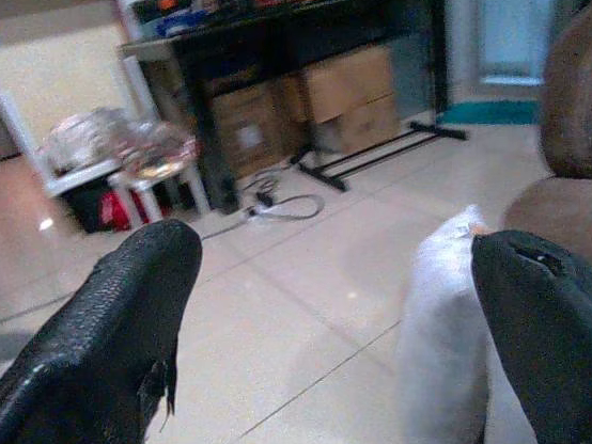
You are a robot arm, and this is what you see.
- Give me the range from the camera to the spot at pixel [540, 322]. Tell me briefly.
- Somewhere near 7.6 cm.
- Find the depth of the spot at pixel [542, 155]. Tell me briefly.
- Roughly 75.0 cm.
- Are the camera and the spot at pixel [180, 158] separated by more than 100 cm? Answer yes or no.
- Yes.
